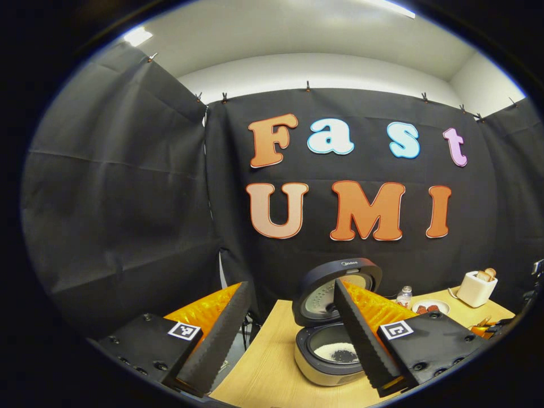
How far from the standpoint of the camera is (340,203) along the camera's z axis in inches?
31.48

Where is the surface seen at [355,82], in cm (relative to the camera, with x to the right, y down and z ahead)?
(49.6, -88.1, 80.7)

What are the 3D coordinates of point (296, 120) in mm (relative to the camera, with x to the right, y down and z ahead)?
(124, -516, 883)

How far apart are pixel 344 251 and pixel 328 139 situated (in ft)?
2.090

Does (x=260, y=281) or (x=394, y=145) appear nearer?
(x=394, y=145)

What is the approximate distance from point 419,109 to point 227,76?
1.310 metres

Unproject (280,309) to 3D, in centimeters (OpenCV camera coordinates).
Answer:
(2.7, 57.9, 73.9)

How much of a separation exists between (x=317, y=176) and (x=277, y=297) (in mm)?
828

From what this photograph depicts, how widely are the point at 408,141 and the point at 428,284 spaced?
2.982 ft

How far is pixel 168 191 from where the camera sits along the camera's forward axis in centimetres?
71.5

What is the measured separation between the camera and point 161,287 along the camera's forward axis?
549mm

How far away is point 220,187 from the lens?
1010 millimetres

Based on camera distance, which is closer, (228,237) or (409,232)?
(409,232)

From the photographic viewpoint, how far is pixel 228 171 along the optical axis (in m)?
1.015

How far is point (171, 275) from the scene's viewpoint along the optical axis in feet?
2.046

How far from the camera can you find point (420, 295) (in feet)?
2.015

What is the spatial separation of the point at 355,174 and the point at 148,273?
1008mm

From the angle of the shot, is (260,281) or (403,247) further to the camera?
(260,281)

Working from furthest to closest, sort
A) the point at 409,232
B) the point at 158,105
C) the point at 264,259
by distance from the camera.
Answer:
the point at 264,259 > the point at 409,232 > the point at 158,105

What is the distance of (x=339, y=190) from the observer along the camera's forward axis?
802mm

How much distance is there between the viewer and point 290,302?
81.5 centimetres

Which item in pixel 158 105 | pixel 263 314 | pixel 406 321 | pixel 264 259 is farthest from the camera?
pixel 263 314

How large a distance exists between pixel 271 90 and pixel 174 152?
717 millimetres
